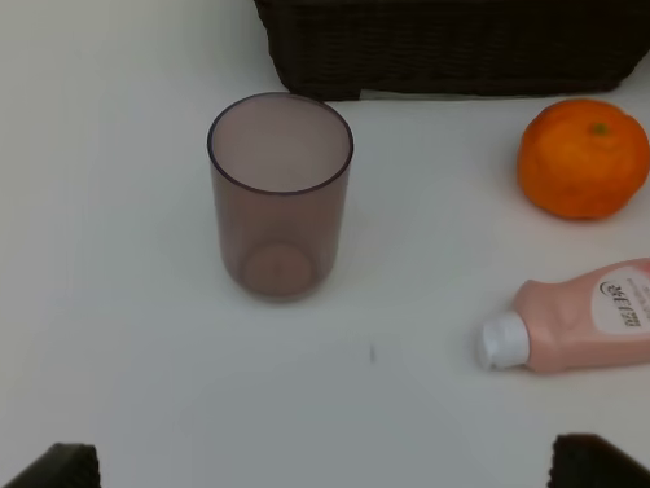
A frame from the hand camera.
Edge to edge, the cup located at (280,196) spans 6.4 cm.
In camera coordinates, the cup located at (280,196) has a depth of 35.7 cm.
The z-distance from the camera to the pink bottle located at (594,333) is 39.9 cm.
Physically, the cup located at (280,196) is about 11.2 cm in length.
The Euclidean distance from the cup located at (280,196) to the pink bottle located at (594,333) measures 17.6 cm.
